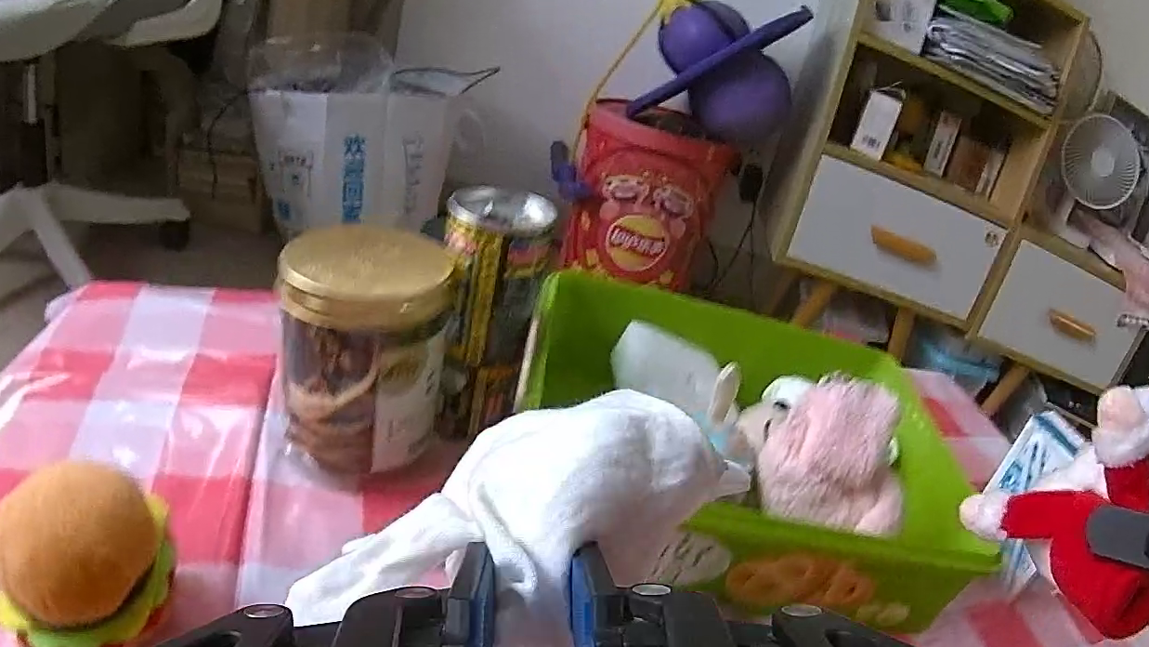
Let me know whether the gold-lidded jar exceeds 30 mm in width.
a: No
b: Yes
b: Yes
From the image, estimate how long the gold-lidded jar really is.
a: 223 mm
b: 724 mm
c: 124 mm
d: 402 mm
c: 124 mm
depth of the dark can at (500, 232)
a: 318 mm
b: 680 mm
a: 318 mm
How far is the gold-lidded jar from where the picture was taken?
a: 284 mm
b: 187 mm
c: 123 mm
a: 284 mm
